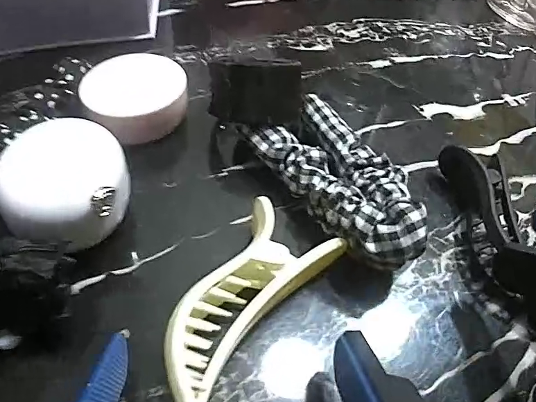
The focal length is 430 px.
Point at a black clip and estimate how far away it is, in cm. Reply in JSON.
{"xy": [482, 193], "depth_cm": 16.0}
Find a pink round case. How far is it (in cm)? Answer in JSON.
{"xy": [134, 97], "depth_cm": 18.0}
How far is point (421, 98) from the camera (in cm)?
22.9
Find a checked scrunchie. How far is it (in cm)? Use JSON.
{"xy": [342, 179], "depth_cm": 16.1}
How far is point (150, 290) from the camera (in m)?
0.150
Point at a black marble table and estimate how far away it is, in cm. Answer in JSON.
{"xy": [384, 69], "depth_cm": 24.3}
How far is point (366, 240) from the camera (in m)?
0.144
